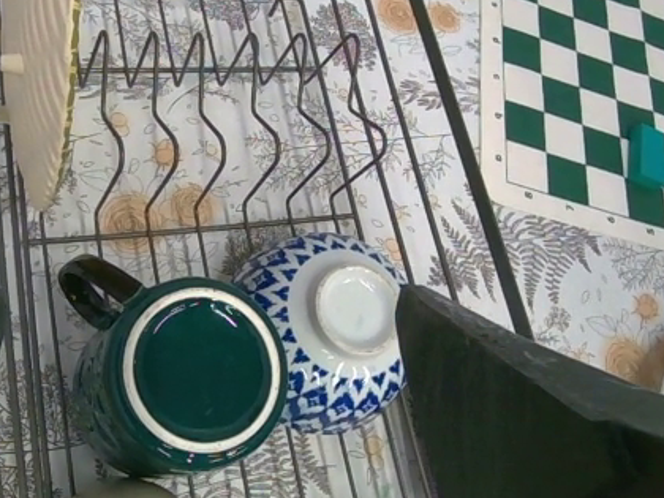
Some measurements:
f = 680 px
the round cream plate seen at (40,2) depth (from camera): 242 mm
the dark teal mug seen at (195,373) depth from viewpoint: 285 mm
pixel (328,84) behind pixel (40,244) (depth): 131 mm
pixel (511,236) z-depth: 528 mm
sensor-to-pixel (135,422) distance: 267 mm
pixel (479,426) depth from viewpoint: 111 mm
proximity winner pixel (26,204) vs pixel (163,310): pixel (163,310)
